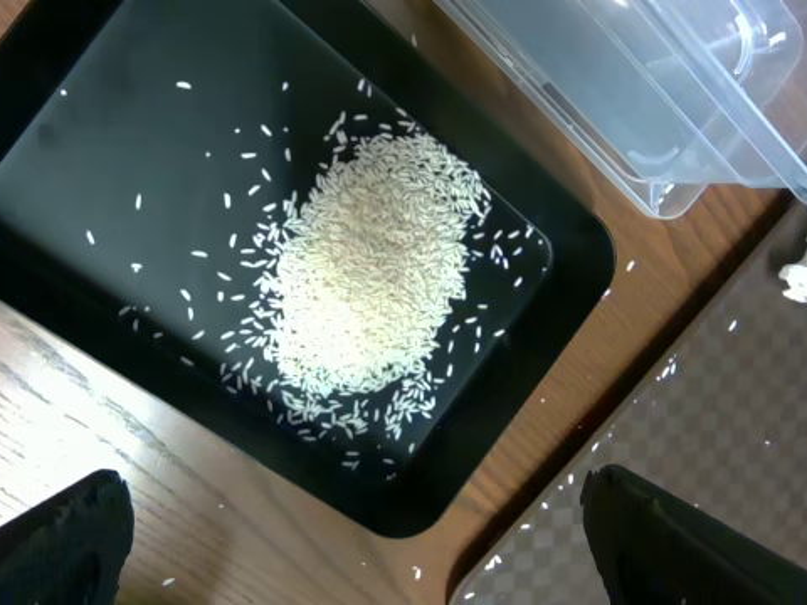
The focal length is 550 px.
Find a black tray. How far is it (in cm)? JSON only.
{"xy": [71, 131], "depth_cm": 24.7}
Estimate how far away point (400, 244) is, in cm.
28.5
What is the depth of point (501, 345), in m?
0.303
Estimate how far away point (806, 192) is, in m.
0.219
